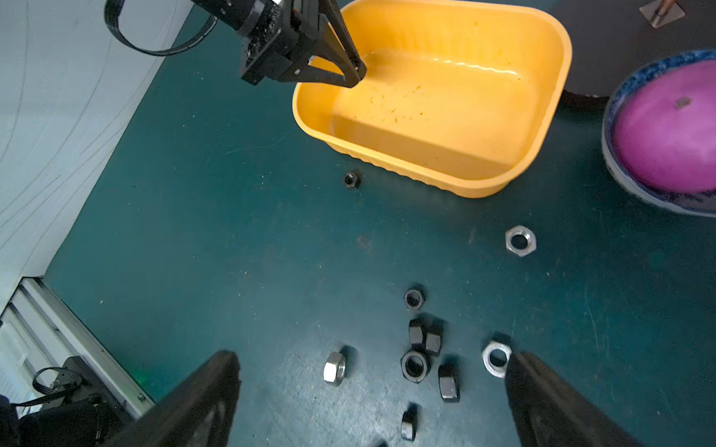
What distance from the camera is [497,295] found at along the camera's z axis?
253mm

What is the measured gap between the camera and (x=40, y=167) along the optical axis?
45.4cm

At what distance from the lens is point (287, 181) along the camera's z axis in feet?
1.188

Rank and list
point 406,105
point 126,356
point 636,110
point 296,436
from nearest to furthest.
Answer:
point 636,110
point 296,436
point 406,105
point 126,356

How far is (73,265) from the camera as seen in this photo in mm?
457

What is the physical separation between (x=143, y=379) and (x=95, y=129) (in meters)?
0.403

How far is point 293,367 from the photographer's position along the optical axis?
0.300 metres

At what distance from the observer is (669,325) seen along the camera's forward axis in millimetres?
210

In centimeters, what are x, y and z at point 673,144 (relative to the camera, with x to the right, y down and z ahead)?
(20.8, -4.8, 17.5)

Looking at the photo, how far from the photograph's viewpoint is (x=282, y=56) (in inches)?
8.69

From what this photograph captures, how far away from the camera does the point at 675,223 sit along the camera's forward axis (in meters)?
0.222

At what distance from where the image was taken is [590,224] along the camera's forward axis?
242 millimetres

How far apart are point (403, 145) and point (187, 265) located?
31.6cm

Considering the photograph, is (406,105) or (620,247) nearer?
(620,247)

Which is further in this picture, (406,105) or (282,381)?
(406,105)

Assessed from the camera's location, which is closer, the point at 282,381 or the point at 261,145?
the point at 282,381

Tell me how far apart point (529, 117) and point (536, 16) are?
84 millimetres

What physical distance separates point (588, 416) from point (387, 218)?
244mm

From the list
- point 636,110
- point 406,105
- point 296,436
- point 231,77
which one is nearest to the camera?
point 636,110

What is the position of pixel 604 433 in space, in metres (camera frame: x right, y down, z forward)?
(0.056, 0.044, 0.064)

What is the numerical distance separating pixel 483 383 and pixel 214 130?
460mm

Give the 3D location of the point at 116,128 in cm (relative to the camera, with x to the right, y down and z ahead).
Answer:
(-43.8, -16.3, 51.4)

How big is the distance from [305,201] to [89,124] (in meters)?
0.436
